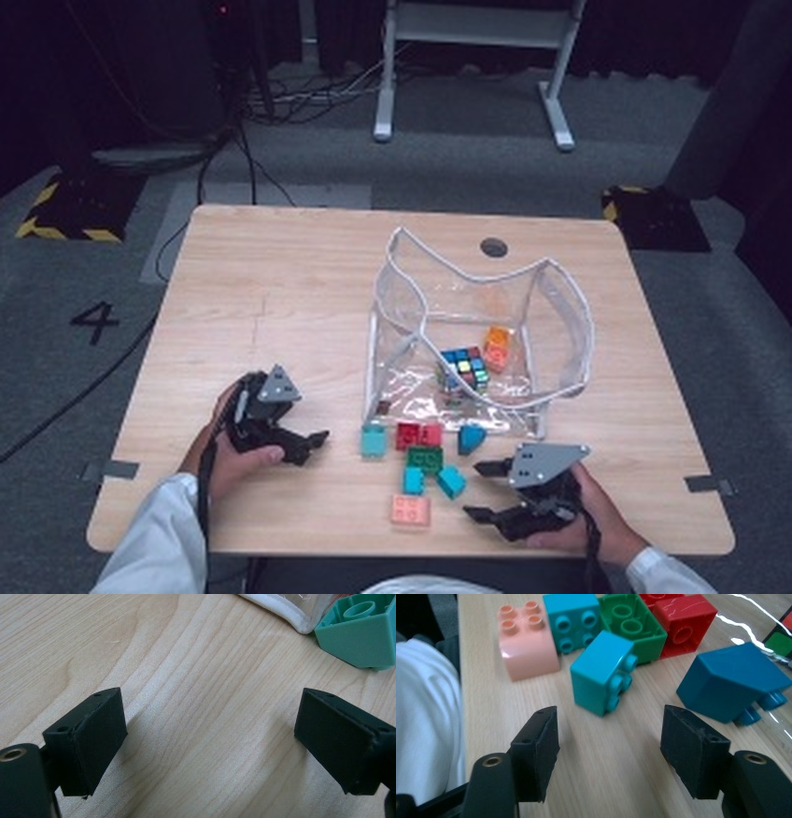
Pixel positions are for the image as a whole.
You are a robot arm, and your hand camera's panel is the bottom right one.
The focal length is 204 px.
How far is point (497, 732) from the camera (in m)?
0.112
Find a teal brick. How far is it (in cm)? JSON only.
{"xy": [604, 678], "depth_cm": 9.1}
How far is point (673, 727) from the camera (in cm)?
8.1
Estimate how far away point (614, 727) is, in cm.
11.3
